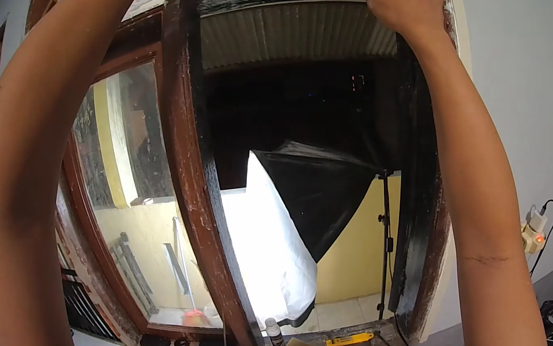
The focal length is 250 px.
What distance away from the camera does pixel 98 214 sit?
1685 millimetres

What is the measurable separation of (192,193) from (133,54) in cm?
30.1

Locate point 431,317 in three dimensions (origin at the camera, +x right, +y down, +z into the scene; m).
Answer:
(0.376, 0.364, 0.447)

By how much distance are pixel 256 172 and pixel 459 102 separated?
21.88 inches

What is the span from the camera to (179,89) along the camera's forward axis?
32.7cm

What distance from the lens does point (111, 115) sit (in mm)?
1963

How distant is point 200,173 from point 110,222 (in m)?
2.02

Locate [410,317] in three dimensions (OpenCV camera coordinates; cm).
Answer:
(31.6, 35.3, 45.9)

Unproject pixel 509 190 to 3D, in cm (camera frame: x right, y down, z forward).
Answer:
(22.7, 1.5, 16.3)

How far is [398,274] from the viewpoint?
1.798ft

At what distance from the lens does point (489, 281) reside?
0.498 ft

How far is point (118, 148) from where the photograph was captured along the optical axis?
1.84 m

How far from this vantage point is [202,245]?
402 mm

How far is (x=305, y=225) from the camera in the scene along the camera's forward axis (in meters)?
0.75

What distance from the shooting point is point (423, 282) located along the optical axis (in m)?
0.42

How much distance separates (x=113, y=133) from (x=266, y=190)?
6.544ft

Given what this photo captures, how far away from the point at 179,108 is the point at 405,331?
70.6 cm

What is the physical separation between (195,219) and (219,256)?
0.08 m
